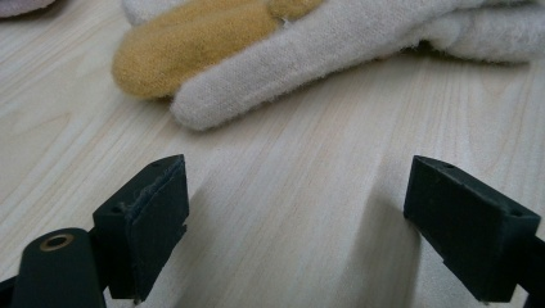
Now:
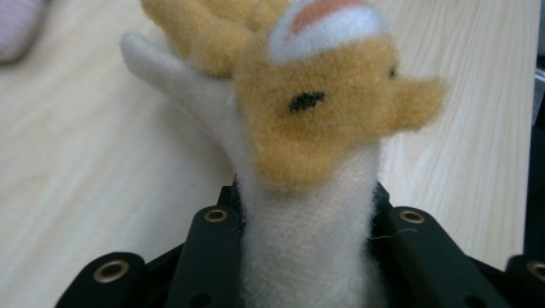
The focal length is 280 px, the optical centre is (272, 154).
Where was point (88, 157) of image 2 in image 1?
[114, 97]
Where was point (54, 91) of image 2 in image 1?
[85, 40]
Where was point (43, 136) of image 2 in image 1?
[70, 79]
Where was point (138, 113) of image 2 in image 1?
hidden
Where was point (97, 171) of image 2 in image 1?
[123, 110]
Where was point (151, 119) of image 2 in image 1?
hidden
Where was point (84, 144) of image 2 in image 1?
[111, 85]
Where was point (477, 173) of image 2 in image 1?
out of view
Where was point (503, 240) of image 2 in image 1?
out of view
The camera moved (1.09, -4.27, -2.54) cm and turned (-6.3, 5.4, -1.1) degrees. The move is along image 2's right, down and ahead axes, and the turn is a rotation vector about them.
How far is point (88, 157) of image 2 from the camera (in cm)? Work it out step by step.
Match in image 1: (114, 97)
Lens distortion: small
Corrected for the turn = (114, 97) rotated by (6.3, -5.4, 1.1) degrees = (73, 56)
Shift in y = 56 - 157 = -101 px
Pixels from centre = 56 - 154 = -98 px
Depth = (focal length * move down - pixels from centre * move ahead) / shift = (280 * (-4.27) - (-98) * (-2.54)) / (-101) = (-1195.6 - 248.92) / (-101) = -1444.52 / (-101) = 14.3 cm
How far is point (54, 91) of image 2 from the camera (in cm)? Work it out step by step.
Match in image 1: (85, 40)
Lens distortion: small
Corrected for the turn = (85, 40) rotated by (6.3, -5.4, 1.1) degrees = (35, -13)
Shift in y = -13 - 91 = -104 px
Pixels from centre = -13 - 154 = -167 px
Depth = (focal length * move down - pixels from centre * move ahead) / shift = (280 * (-4.27) - (-167) * (-2.54)) / (-104) = (-1195.6 - 424.18) / (-104) = -1619.78 / (-104) = 15.6 cm
